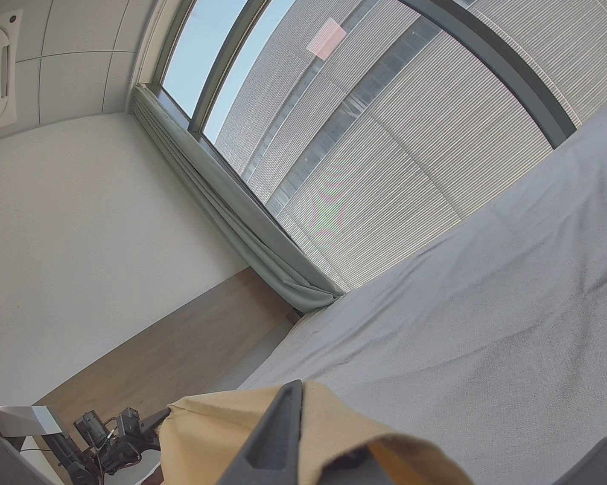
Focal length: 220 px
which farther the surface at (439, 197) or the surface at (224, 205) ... the surface at (224, 205)
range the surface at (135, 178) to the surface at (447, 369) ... 189.9 cm
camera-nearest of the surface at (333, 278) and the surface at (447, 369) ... the surface at (447, 369)
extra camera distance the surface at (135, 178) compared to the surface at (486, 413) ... 120.7 cm
